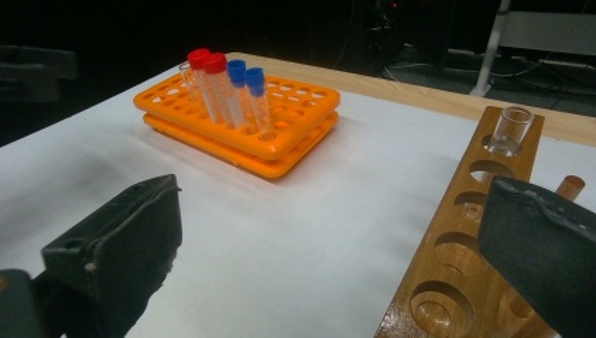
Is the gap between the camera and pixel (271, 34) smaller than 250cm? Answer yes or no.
Yes.
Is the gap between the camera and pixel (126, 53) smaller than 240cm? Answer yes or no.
Yes.
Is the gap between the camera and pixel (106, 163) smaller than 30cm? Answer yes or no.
No.
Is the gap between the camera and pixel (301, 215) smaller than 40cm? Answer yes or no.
Yes.
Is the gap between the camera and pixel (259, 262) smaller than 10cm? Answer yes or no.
No.
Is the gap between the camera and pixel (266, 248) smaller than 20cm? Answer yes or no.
No.
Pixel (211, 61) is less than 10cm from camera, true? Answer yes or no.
No.
